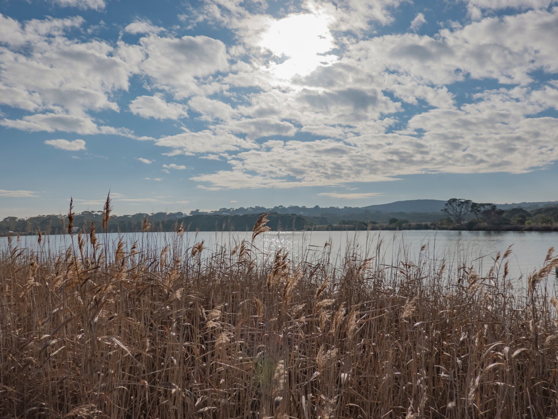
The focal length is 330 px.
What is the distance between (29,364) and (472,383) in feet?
11.3

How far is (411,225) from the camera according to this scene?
4974 centimetres

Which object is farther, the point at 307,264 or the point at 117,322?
the point at 307,264

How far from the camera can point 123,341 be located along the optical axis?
2.77 metres

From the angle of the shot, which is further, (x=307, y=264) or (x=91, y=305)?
(x=307, y=264)

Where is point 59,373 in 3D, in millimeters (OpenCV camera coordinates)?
(-1576, 1177, 2351)

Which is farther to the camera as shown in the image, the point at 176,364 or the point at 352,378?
the point at 352,378

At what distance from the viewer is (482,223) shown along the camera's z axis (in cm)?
6440

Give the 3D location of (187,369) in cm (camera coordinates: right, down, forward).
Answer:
(-79, 138, 284)

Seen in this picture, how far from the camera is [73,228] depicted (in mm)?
2246

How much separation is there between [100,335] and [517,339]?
14.3 feet

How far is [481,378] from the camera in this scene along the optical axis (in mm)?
2836

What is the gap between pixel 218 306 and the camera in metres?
2.60

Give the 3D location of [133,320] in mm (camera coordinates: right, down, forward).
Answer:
(-1332, 1015, 3016)

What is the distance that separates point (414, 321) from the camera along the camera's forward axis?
14.4 feet

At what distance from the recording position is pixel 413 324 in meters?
3.91

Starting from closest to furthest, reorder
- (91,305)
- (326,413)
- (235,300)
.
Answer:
(326,413) < (91,305) < (235,300)

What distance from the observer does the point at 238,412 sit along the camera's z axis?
2.76 m

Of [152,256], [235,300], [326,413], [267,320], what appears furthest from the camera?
[152,256]

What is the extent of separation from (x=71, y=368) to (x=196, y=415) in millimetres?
1047

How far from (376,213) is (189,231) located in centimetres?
3976

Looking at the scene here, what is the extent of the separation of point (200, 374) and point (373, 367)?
5.25ft

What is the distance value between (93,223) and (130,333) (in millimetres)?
1241
